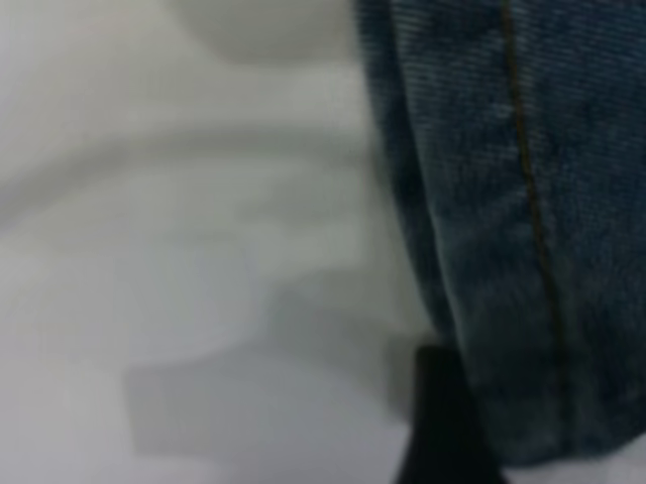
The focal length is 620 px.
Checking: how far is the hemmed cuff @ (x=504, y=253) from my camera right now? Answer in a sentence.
The distance from the camera to the hemmed cuff @ (x=504, y=253) comes out to 0.11 m.

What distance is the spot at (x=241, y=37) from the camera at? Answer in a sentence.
In this image, the depth of the spot at (x=241, y=37) is roughly 0.10 m.

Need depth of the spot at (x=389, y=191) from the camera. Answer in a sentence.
Looking through the camera, the spot at (x=389, y=191) is about 0.11 m away.

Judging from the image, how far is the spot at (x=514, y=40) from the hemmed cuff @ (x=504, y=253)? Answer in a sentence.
The distance of the spot at (x=514, y=40) from the hemmed cuff @ (x=504, y=253) is about 0.04 m.

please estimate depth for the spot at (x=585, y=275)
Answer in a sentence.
The camera is separated from the spot at (x=585, y=275) by 0.11 m.

